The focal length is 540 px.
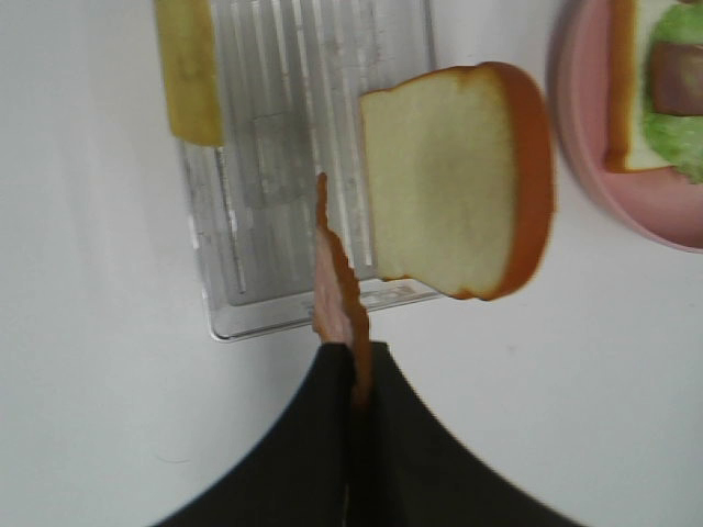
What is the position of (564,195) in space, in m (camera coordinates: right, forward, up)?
(0.139, 0.352, 0.028)

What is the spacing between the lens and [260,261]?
319mm

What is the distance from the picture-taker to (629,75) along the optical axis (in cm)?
32.6

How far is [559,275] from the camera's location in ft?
1.171

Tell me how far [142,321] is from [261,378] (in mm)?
76

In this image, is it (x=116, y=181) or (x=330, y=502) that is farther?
(x=116, y=181)

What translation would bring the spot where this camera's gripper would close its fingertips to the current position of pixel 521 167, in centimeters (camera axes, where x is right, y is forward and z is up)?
(6.3, 7.8, 5.8)

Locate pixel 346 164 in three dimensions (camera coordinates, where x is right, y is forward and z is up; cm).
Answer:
(-0.2, 32.3, 4.5)

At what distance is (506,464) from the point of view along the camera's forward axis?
0.361 m

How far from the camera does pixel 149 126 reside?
30.0 cm

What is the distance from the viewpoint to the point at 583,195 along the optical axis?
35.5 centimetres

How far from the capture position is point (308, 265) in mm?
324

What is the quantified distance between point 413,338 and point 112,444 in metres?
0.185

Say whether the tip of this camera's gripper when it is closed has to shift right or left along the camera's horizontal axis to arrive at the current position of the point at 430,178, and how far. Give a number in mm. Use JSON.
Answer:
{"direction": "right", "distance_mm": 37}

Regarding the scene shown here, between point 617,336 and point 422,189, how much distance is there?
8.08 inches

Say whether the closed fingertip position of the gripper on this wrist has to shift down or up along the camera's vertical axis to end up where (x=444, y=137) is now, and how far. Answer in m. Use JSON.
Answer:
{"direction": "up", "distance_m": 0.076}

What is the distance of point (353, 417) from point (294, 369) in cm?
23.2

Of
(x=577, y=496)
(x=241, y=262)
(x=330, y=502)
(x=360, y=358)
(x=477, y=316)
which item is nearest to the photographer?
(x=330, y=502)

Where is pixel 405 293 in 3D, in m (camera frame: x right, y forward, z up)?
(0.035, 0.337, -0.034)

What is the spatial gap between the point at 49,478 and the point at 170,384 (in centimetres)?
8.2

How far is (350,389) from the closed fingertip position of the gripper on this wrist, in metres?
0.020

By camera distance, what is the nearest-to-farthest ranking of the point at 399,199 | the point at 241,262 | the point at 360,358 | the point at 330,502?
1. the point at 330,502
2. the point at 360,358
3. the point at 399,199
4. the point at 241,262

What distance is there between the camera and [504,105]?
0.200 meters

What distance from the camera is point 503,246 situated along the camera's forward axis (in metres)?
0.206

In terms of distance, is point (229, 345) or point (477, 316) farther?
point (477, 316)

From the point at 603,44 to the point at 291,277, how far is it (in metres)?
0.240
